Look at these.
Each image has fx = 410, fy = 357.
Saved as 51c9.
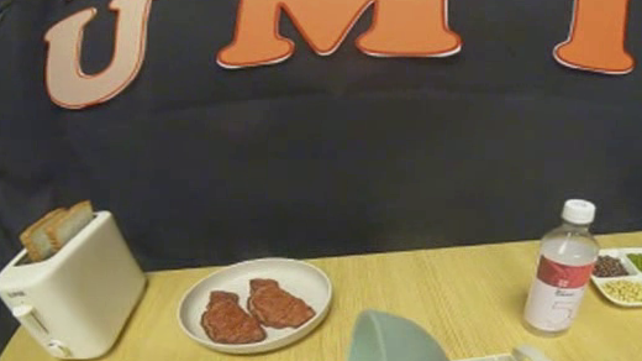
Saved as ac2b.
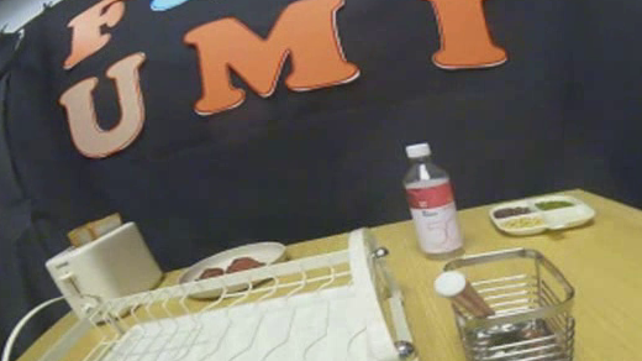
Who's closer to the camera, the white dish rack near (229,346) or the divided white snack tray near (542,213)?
the white dish rack
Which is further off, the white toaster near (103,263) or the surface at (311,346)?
the white toaster near (103,263)
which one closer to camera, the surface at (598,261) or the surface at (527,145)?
the surface at (598,261)
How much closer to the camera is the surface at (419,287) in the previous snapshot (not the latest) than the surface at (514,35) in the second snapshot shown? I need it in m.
0.204 m
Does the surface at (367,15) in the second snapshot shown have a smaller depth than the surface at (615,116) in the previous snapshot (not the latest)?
no
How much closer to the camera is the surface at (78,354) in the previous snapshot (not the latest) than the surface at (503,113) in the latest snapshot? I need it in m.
0.283 m
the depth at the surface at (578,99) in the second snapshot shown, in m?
approximately 0.687 m
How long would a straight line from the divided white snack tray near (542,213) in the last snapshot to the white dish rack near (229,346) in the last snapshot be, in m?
approximately 0.467 m
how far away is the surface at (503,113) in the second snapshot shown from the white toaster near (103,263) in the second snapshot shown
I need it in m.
approximately 0.777 m
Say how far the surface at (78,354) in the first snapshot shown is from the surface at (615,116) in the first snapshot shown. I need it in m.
approximately 0.846 m
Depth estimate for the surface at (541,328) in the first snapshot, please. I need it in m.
approximately 0.366 m
